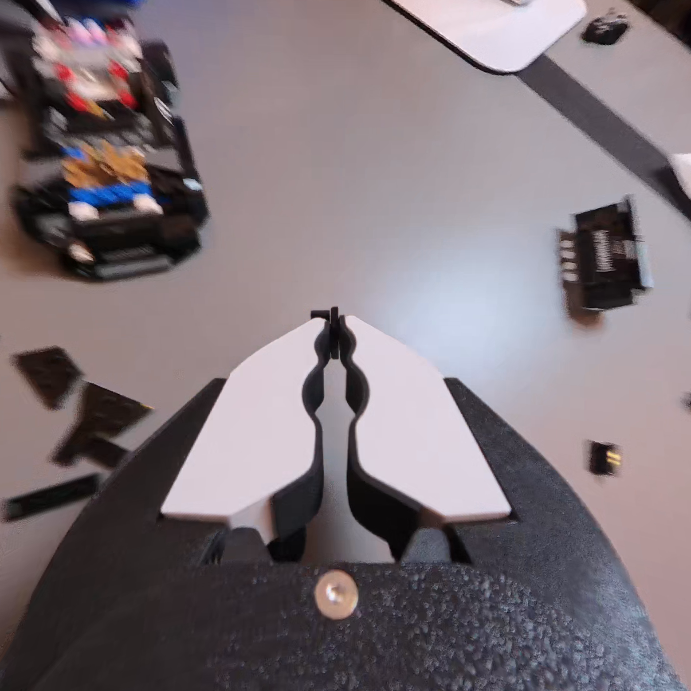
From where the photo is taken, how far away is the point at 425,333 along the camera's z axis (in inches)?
7.67

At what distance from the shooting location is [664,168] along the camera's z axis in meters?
0.279

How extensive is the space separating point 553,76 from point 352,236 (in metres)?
0.241

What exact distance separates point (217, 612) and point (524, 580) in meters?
0.045

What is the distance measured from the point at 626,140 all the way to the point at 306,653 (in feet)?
1.246

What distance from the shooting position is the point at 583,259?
0.709 feet

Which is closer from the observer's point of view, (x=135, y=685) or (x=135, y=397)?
(x=135, y=685)

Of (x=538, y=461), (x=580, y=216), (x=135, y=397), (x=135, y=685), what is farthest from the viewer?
(x=580, y=216)

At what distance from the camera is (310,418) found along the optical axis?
0.274ft

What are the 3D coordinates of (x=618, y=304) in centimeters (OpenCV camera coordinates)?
(15.1, -2.3, 20.3)

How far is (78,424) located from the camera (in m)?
0.147

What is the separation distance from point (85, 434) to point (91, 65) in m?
0.189

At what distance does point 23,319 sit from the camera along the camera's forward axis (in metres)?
0.159

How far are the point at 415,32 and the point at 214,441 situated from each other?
1.133 feet

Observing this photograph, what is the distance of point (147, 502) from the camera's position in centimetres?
6.5

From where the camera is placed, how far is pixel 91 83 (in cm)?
18.4

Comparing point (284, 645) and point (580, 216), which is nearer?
point (284, 645)

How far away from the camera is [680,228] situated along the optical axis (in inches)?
10.19

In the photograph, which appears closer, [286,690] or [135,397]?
[286,690]

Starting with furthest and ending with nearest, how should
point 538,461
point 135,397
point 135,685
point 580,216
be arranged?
point 580,216, point 135,397, point 538,461, point 135,685

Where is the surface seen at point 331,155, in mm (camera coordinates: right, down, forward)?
(-9, -120, 225)

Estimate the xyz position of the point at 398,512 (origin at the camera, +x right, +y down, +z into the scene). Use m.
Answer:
(0.010, 0.032, 0.068)

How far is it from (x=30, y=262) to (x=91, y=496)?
0.379 ft
